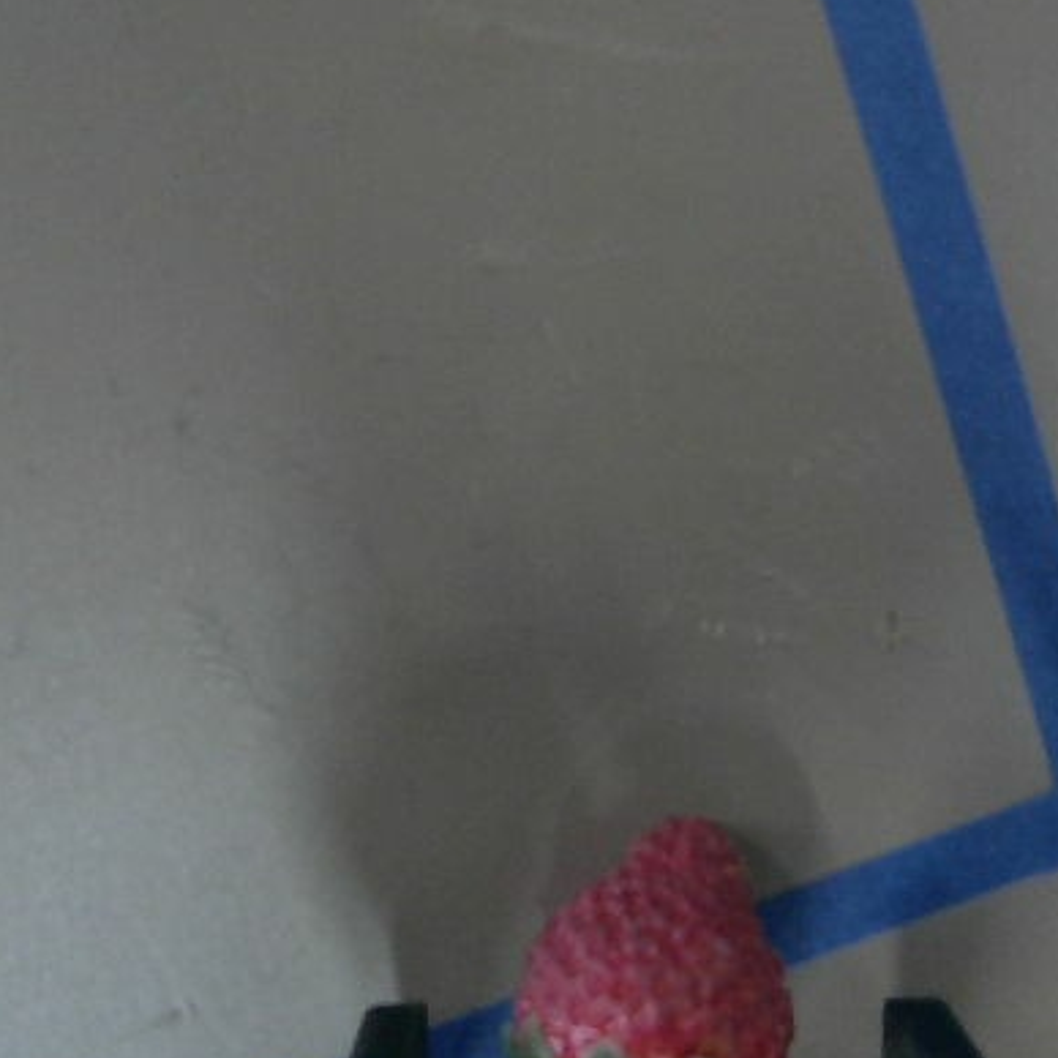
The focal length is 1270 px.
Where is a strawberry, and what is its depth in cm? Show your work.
Position in the image: (653, 1026)
Edges: (529, 952), (792, 1013)
Size in the image = √((792 - 529)² + (1013 - 952)²) = 270 px
Physical size ≈ 2.9 cm
Distance from the camera = focal length × physical size / size in the image = 1270 × 2.9 / 270 = 13.6 cm
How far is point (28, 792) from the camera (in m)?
0.146
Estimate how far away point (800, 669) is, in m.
0.152
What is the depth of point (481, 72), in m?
0.136
